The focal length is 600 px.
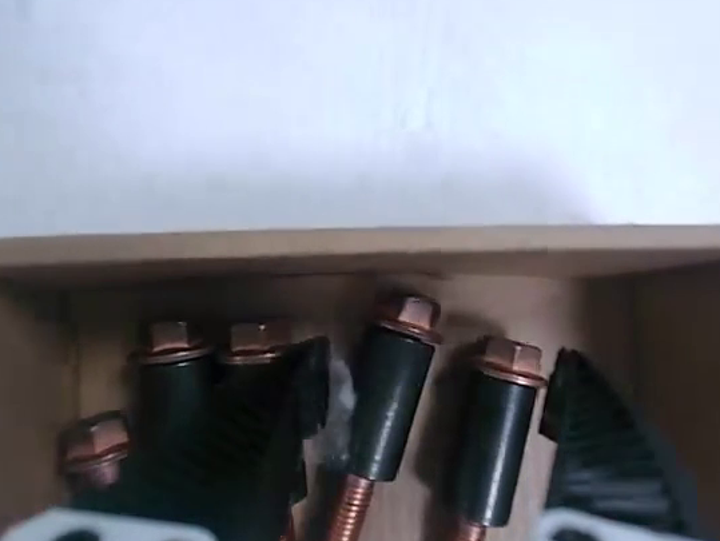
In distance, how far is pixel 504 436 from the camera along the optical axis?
5.62 inches

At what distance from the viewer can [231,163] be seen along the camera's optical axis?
157 mm

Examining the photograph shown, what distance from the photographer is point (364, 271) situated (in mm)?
145

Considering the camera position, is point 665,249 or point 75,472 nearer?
point 665,249

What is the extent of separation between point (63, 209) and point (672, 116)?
163 millimetres

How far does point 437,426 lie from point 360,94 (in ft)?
0.294

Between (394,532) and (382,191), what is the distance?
8.8cm

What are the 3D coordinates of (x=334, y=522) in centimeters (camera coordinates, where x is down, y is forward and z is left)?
(6.0, 14.5, 0.6)

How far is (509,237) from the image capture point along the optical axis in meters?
0.106

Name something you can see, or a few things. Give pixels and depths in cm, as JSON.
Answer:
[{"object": "cardboard box", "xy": [369, 254], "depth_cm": 10.8}]

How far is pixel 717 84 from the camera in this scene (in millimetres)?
165

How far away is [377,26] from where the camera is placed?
0.523 ft

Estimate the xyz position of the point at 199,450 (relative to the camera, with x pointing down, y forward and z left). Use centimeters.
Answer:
(2.9, 9.7, 2.5)

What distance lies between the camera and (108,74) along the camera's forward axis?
6.11 inches

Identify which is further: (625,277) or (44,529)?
(625,277)

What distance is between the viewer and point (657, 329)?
0.145m

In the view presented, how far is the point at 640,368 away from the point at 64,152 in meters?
0.157

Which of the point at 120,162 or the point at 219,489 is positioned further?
the point at 120,162
